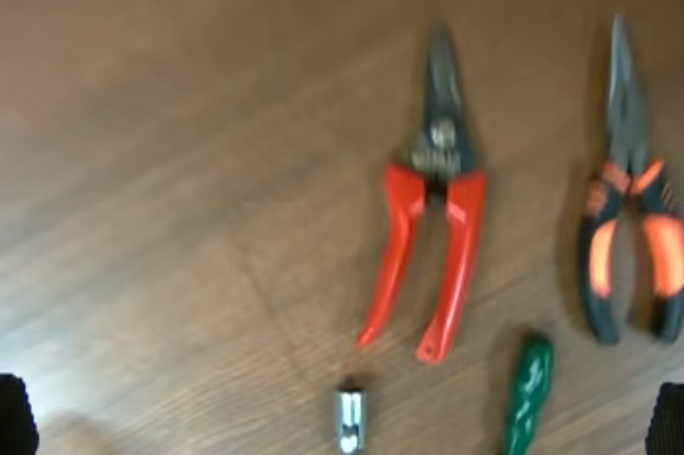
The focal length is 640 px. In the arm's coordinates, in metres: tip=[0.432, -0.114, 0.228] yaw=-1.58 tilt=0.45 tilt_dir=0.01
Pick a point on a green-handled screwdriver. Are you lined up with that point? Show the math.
Green-handled screwdriver: pixel (534, 373)
Where the gripper would land: (346, 253)
Error right in the picture ≈ 0.095 m
Error up in the picture ≈ -0.057 m
Picture right, in the arm's axes = (cos(yaw), sin(yaw)) = (cos(-1.58), sin(-1.58)) = (-0.009, -1.000)
Picture up, in the arm's axes = (-sin(yaw), cos(yaw)) = (1.000, -0.009)
Move = error right * picture right + error up * picture up = 0.095 * (-0.009, -1.000) + (-0.057) * (1.000, -0.009) = (-0.058, -0.094) m
Target = tip + move = (0.432, -0.114) + (-0.058, -0.094) = (0.374, -0.208) m
Distance to move = sqrt((-0.058)^2 + (-0.094)^2) = 0.110 m
Lined up (within 0.02 m)? 0.110 >= 0.02, so no
